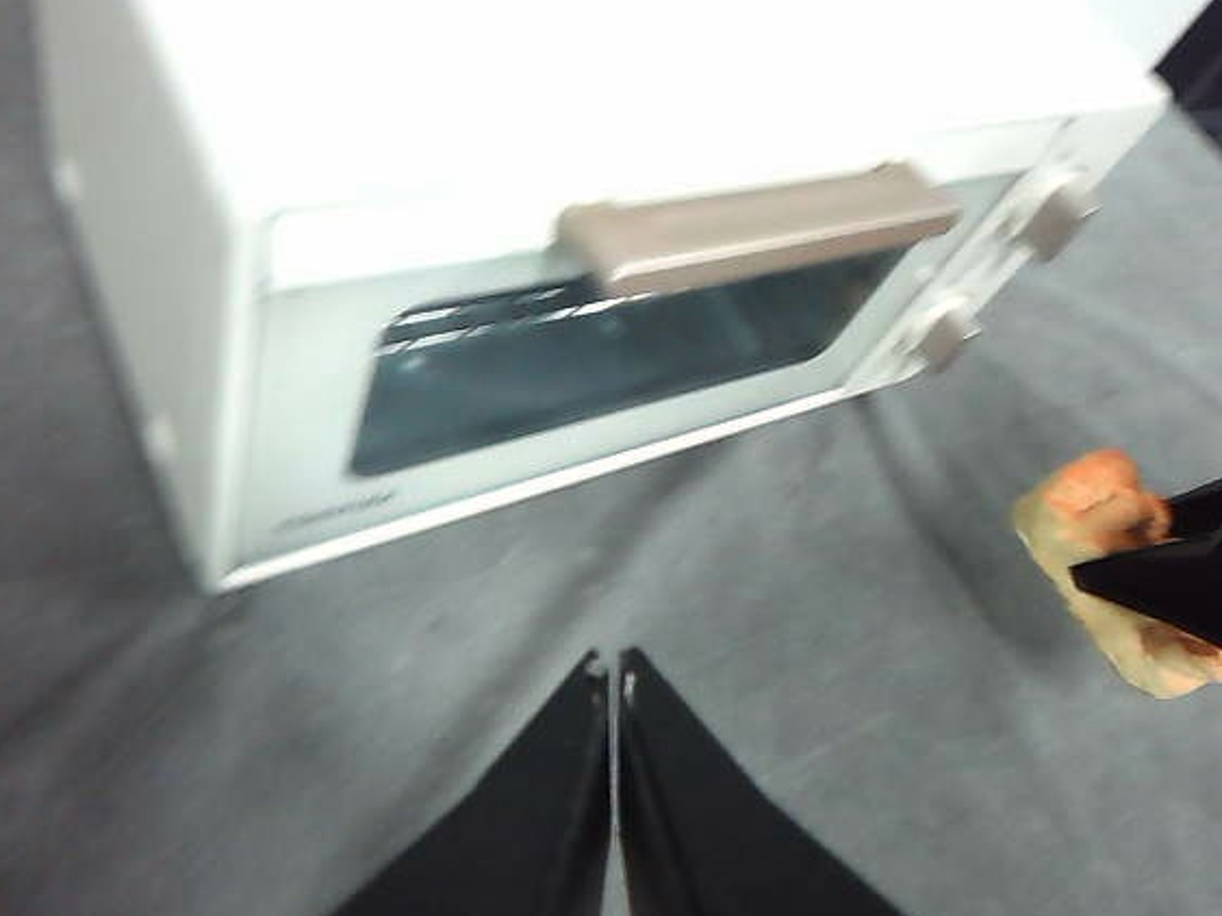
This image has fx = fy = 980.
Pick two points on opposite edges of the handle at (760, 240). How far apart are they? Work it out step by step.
Actual size ≈ 2.4 cm
Edges: (754, 192), (765, 272)
Size in pixels = √((765 - 754)² + (272 - 192)²) = 81 px
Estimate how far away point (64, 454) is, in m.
0.375
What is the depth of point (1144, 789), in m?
0.455
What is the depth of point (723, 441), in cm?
49.2
